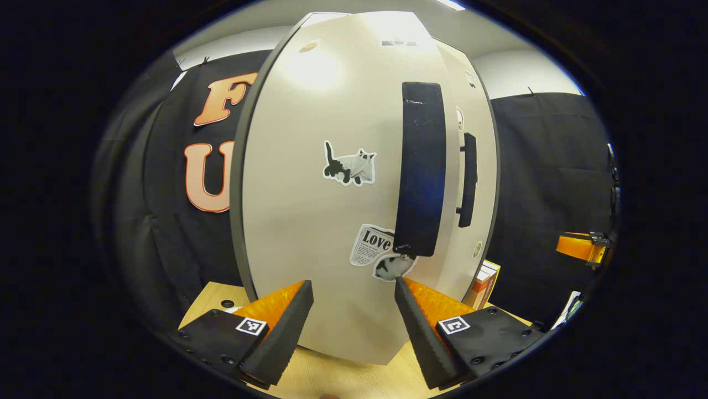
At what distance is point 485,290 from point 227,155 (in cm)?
102.2

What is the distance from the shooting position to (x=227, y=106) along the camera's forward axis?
1.629 ft

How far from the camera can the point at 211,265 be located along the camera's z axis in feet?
1.80

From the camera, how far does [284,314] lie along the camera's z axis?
85 millimetres

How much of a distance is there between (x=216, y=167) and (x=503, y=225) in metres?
1.38

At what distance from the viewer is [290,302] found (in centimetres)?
10.1

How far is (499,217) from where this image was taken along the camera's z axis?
0.69m

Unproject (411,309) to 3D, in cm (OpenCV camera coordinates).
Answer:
(3.8, 8.0, 9.3)

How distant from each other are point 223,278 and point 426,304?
2.839ft

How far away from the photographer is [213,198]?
0.53 m

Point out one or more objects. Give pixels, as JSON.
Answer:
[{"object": "cat sticker", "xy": [349, 164]}, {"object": "newspaper-style sticker", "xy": [371, 245]}, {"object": "light wooden worktop", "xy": [342, 379]}]

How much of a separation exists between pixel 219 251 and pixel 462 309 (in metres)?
0.82

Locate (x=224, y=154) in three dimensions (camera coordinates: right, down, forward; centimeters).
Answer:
(-50.5, -21.7, 53.3)

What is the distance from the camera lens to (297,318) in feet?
0.31

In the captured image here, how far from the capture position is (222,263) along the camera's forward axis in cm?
57.0
